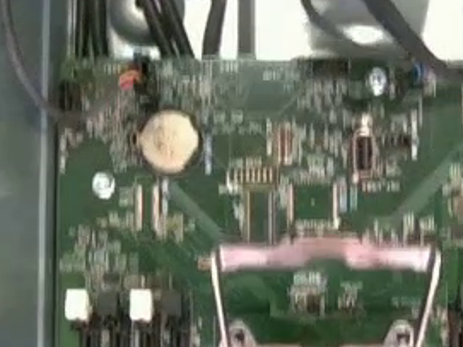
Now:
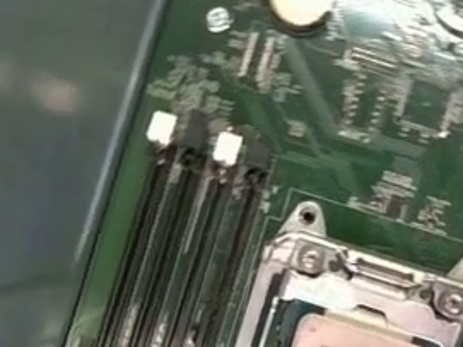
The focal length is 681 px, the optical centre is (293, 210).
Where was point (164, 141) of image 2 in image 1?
[83, 316]
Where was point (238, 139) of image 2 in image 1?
[148, 293]
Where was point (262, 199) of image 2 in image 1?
[191, 335]
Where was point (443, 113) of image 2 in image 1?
[330, 205]
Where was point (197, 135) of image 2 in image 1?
[111, 302]
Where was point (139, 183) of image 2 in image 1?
out of view
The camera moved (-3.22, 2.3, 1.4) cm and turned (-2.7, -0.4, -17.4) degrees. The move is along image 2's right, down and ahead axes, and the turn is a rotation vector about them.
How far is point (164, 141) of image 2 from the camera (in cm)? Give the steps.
In image 1: (83, 316)
Lens distortion: small
Without the rotation = (83, 316) rotated by (2.7, 0.4, 17.4) degrees = (72, 217)
Disparity in x = 72 − 164 = -92 px
Pixels from centre = 72 − 293 = -221 px
Depth = (focal length × move right − pixels from centre × move ahead) / disparity = (681 × (-3.22) − (-221) × 1.4) / (-92) = (-2192.82 − (-309.4)) / (-92) = -1883.42 / (-92) = 20.5 cm
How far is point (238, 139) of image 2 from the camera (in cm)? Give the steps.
In image 1: (148, 293)
Lens distortion: small
Without the rotation = (148, 293) rotated by (2.7, 0.4, 17.4) degrees = (140, 215)
Disparity in x = 140 − 238 = -98 px
Pixels from centre = 140 − 293 = -153 px
Depth = (focal length × move right − pixels from centre × move ahead) / disparity = (681 × (-3.22) − (-153) × 1.4) / (-98) = (-2192.82 − (-214.2)) / (-98) = -1978.62 / (-98) = 20.2 cm
